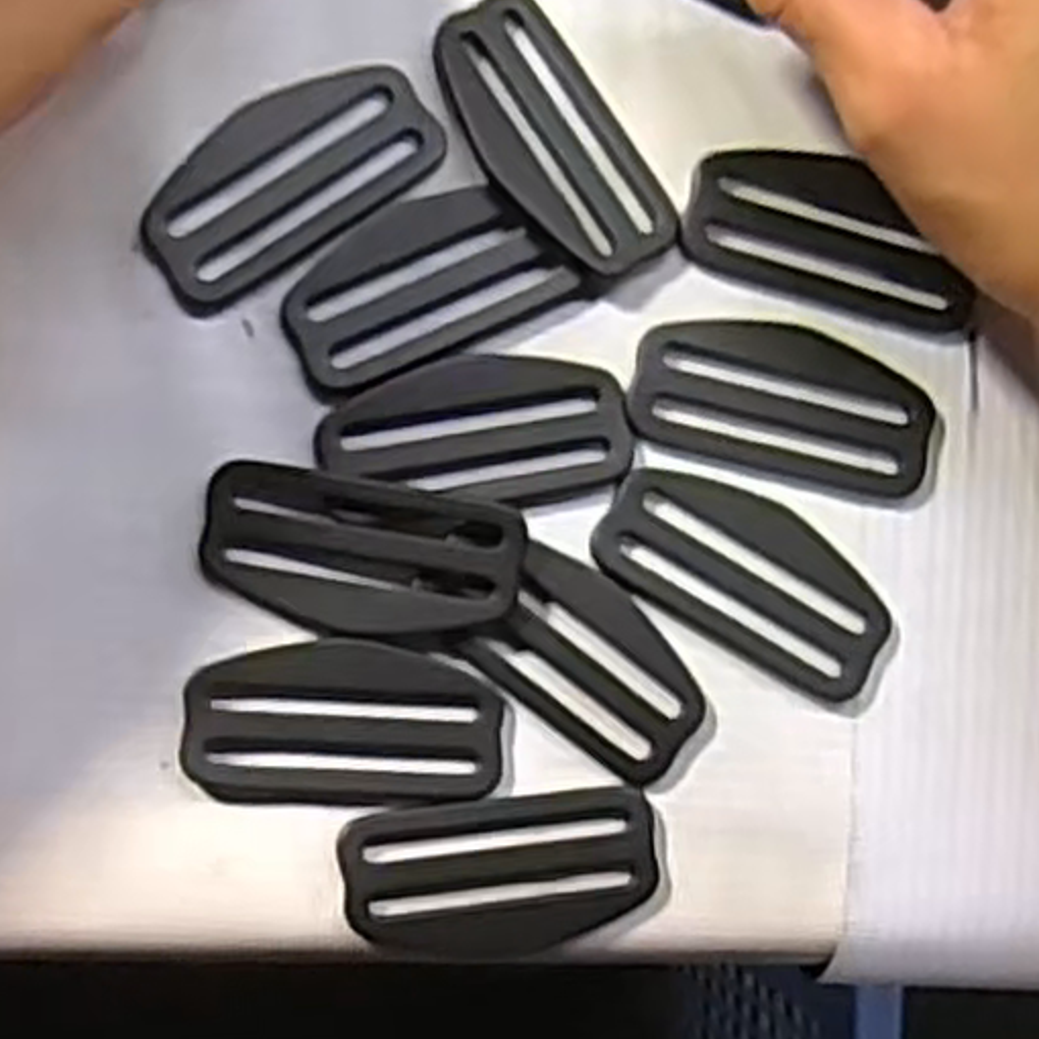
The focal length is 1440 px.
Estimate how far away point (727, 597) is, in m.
0.277
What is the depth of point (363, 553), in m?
0.266
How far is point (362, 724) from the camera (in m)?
0.266
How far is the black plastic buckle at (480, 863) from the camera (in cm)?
27.3
